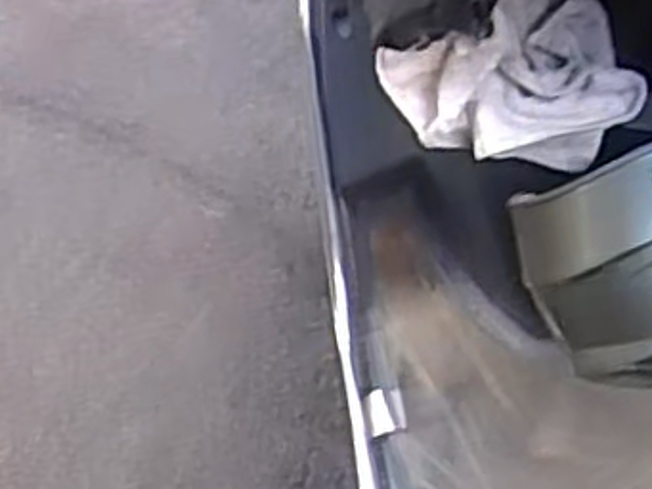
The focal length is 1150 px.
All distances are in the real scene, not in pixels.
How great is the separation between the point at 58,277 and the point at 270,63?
425mm

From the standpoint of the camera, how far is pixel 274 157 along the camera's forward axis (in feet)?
5.09

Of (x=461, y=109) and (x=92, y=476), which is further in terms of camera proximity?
(x=92, y=476)

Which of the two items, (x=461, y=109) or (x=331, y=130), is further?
(x=331, y=130)

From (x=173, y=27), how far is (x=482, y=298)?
0.77 metres

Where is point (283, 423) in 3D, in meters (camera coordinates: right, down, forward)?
(-0.049, 0.209, 1.339)

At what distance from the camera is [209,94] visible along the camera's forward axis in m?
1.59

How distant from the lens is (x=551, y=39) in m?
0.71

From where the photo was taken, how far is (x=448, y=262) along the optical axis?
1.04 meters

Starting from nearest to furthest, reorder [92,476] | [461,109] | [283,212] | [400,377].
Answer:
1. [461,109]
2. [400,377]
3. [92,476]
4. [283,212]

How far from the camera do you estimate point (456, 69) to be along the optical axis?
0.69m

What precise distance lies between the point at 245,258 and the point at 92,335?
213mm

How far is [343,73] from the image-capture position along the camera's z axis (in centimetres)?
93.7

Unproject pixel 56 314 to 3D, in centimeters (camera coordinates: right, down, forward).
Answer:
(-33.3, 8.6, 142.1)

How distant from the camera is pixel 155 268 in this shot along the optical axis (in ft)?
4.79

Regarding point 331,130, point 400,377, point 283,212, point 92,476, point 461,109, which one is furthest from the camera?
point 283,212

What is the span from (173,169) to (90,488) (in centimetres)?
44.5

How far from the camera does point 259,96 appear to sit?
159.1 cm

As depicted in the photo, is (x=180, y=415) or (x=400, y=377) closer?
(x=400, y=377)

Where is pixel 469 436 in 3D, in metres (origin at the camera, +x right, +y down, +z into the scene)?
(0.126, 0.168, 1.004)

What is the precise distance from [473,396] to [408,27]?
47.5 cm

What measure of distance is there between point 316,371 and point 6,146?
20.55 inches

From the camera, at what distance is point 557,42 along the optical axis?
711 millimetres
